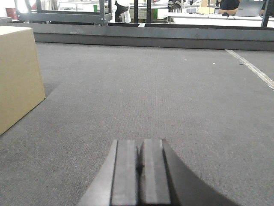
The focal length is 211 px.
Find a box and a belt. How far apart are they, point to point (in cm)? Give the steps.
Box: at (17, 72), depth ≈ 38.1 cm
Belt: at (171, 95), depth ≈ 49.7 cm
Offset across the image ≈ 29.7 cm
Depth offset = 49.7 - 38.1 = 11.6 cm
Straight-line distance = √(offset across the image² + depth offset²) = √(29.7² + 11.6²) = 31.9 cm
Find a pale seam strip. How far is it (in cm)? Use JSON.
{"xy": [252, 68], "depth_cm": 67.1}
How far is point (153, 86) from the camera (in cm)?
54.5
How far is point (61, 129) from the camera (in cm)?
37.0
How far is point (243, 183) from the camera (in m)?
0.27
